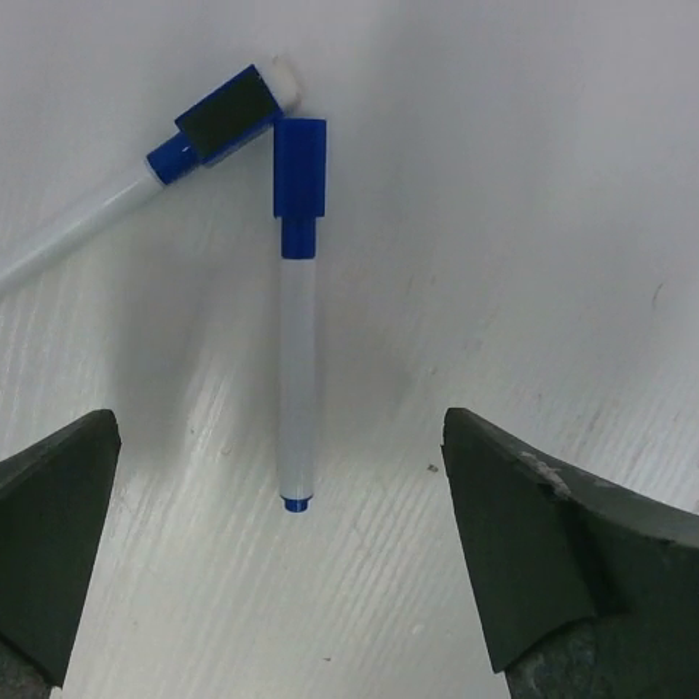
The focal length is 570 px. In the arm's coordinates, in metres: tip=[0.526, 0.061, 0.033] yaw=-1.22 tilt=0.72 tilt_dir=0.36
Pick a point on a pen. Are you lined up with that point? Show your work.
Pen: pixel (257, 95)
Going straight down, the gripper lands at: (278, 414)
Offset right in the image ≈ -0.005 m
Offset up in the image ≈ 0.080 m
Image right, in the arm's axes = (cos(yaw), sin(yaw)) = (cos(-1.22), sin(-1.22)) = (0.344, -0.939)
Image up, in the arm's axes = (-sin(yaw), cos(yaw)) = (0.939, 0.344)
Move = offset right × image right + offset up × image up = -0.005 × (0.344, -0.939) + 0.080 × (0.939, 0.344) = (0.073, 0.032) m
Goal = tip + move = (0.526, 0.061) + (0.073, 0.032) = (0.599, 0.093) m
Length of the move = √(0.073² + 0.032²) = 0.080 m
Lined up (within 0.02 m)? 0.080 ≥ 0.02, so no
